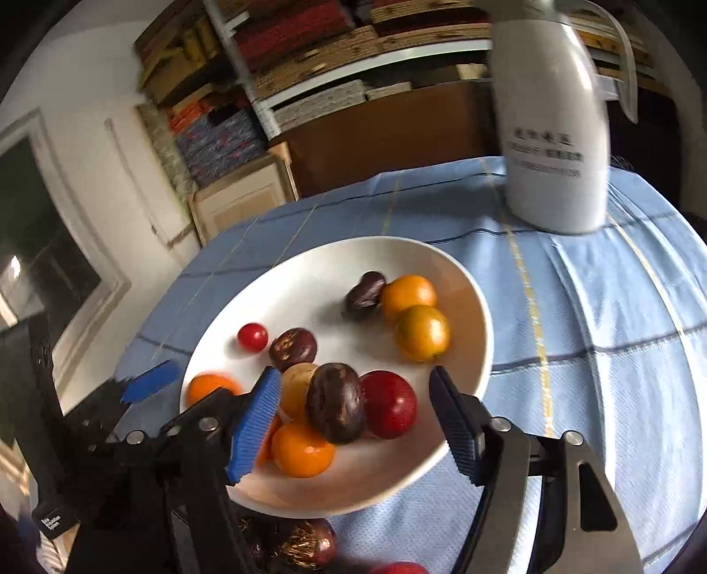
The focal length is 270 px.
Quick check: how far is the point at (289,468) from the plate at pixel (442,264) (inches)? It comes to 7.2 inches.
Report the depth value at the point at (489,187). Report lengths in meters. About 0.336 meters.
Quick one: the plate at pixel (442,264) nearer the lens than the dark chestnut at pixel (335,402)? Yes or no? No
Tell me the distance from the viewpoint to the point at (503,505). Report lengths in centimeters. About 3.9 centimeters.
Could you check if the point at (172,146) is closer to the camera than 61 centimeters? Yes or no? No
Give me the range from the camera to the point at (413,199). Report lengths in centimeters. 38.2 centimeters, roughly.
